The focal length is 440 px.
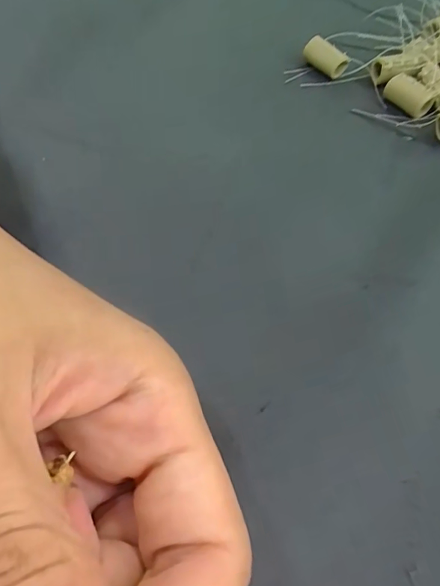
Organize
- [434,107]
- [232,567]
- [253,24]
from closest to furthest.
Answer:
[232,567]
[434,107]
[253,24]

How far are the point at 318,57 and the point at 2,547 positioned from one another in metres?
0.22

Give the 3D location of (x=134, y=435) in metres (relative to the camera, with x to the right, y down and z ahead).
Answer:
(-0.016, 0.028, 0.084)

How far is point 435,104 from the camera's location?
19.5 cm

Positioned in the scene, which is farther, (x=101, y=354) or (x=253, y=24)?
(x=253, y=24)

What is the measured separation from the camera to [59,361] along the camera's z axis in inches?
3.24

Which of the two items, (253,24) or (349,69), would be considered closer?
(349,69)

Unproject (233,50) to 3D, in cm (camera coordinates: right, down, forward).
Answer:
(1.0, -17.3, 31.3)

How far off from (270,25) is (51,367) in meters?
0.35

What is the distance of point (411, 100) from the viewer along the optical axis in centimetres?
19.3

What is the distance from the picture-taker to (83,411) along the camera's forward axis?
0.09 meters

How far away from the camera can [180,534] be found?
0.08m

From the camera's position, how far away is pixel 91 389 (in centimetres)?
8.4

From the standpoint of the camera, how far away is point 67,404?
83mm

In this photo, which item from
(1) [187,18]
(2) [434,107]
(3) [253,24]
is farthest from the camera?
(3) [253,24]

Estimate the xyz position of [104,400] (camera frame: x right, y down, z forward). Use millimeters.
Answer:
(-23, 21, 85)

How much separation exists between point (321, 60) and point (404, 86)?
4.1 cm

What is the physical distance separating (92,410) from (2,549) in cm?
3.2

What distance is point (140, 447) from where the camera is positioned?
0.08 m

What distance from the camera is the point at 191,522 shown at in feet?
0.25

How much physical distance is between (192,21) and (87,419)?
0.845 ft

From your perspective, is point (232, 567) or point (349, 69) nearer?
point (232, 567)
